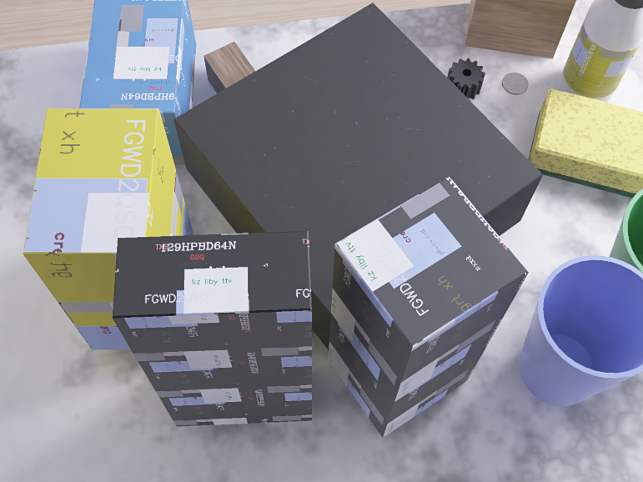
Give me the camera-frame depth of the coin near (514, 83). 70.6 cm
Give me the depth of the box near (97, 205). 47.1 cm
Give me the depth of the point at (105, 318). 54.7 cm
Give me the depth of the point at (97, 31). 63.6 cm
